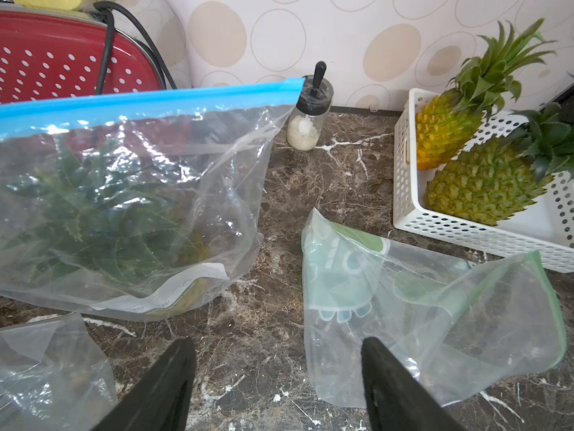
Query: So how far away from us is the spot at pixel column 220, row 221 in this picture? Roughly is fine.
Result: 0.15 meters
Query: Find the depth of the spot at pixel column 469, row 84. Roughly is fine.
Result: 0.36 meters
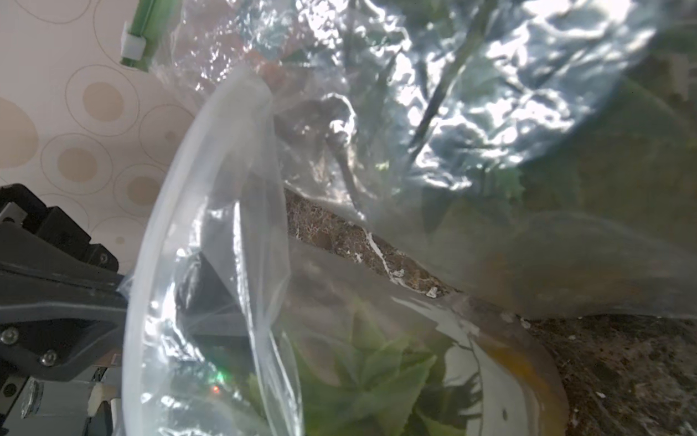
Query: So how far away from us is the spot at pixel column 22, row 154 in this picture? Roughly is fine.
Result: 0.53 meters
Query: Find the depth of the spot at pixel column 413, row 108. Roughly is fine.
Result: 0.11 meters
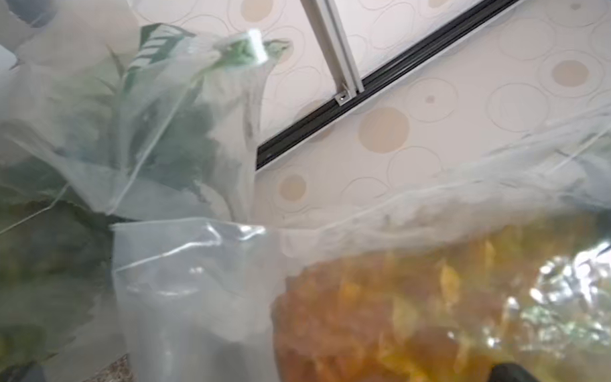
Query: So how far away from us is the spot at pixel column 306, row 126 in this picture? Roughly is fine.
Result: 0.99 meters
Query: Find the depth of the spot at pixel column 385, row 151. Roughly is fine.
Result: 0.94 meters
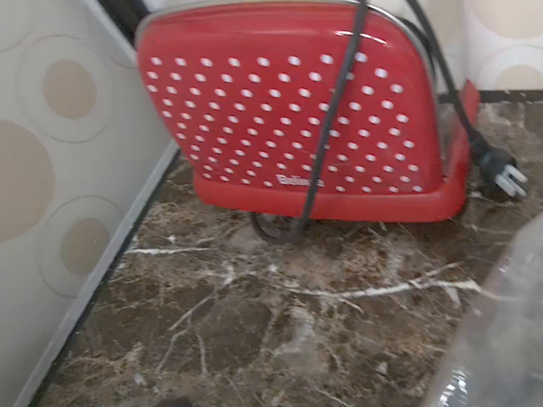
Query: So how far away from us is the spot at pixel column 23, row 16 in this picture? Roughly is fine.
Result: 0.50 meters
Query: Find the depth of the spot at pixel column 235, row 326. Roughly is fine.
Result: 0.42 meters
